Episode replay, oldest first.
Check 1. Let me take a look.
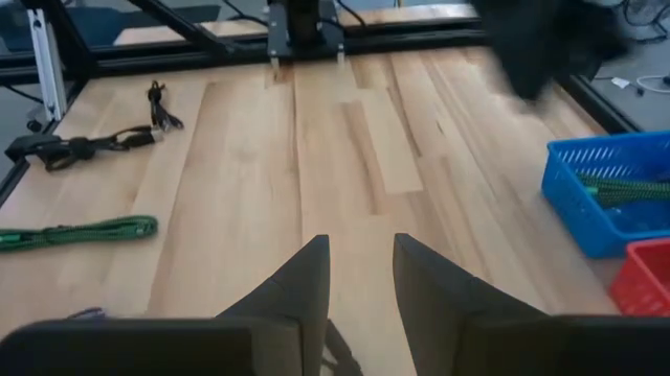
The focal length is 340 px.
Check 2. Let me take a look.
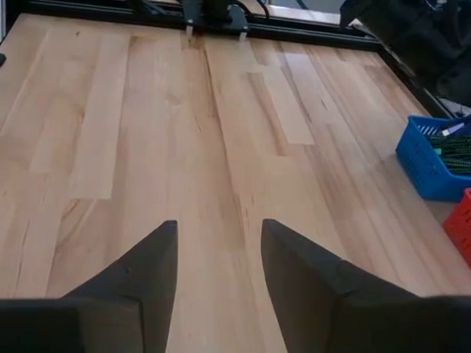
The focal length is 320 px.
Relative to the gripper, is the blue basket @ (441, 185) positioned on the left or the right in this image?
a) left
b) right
b

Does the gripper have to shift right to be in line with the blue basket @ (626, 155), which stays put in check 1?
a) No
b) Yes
b

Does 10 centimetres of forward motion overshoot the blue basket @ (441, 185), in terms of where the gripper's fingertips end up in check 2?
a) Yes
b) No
b

